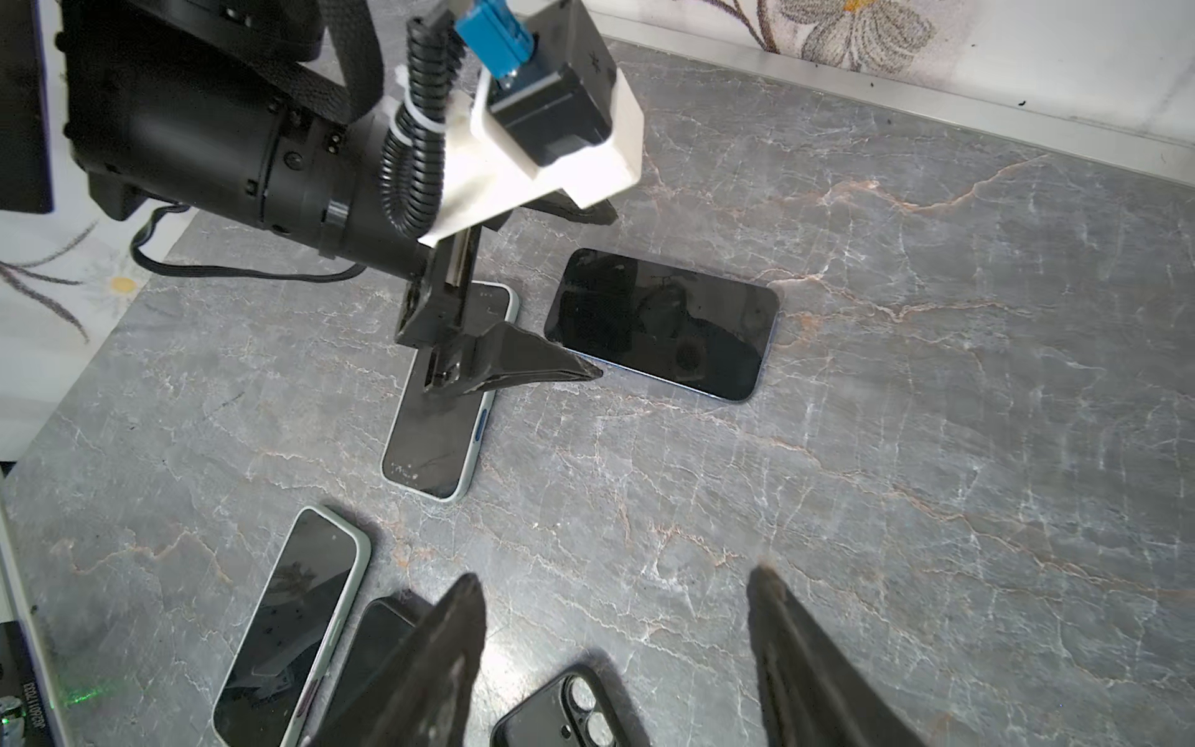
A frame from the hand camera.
What's the grasp width for the dark phone at (678, 325)? Answer: 68 mm.
What's the camera's distance to the dark phone at (678, 325)? Answer: 269 mm.
Report the longest visible dimension of the dark phone at (678, 325). Answer: 145 mm.
